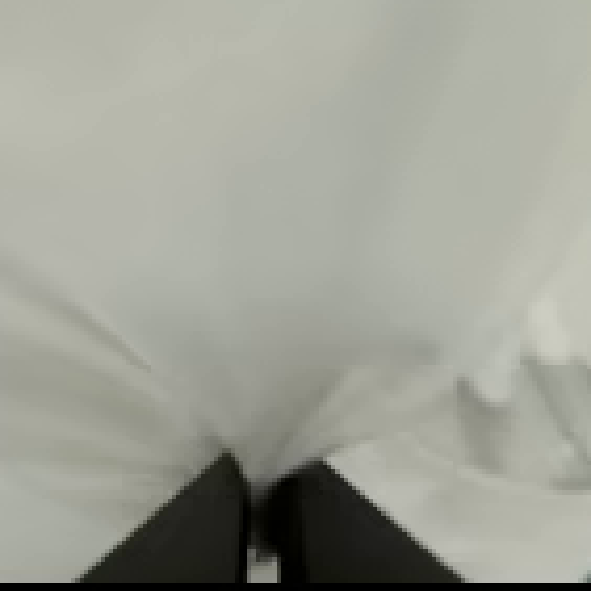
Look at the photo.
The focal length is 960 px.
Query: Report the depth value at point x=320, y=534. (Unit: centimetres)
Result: About 15.1 centimetres.
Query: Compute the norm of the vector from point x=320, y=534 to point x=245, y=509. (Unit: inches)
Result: Roughly 0.8 inches.
